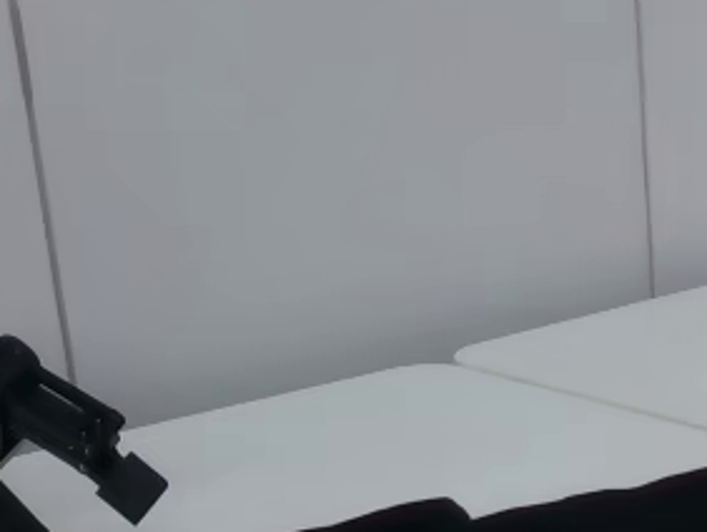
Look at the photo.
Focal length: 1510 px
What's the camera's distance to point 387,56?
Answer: 909 millimeters
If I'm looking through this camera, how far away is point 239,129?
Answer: 875 millimeters
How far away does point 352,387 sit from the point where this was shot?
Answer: 835 millimeters
